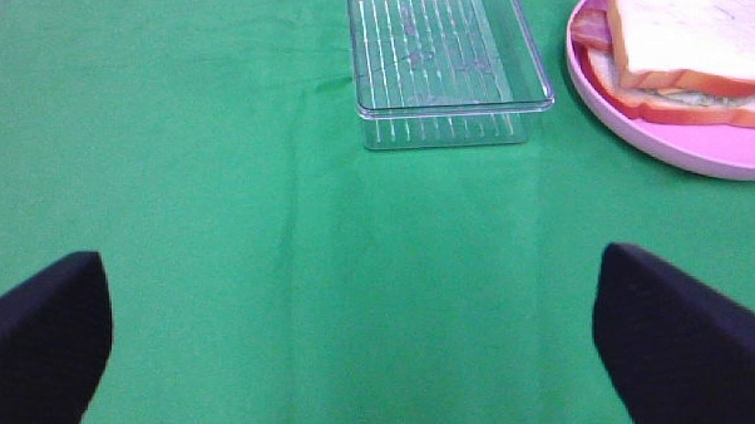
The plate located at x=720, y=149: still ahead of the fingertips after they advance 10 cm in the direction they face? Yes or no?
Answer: Yes
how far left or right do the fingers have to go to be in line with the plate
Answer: Right 26.6 cm
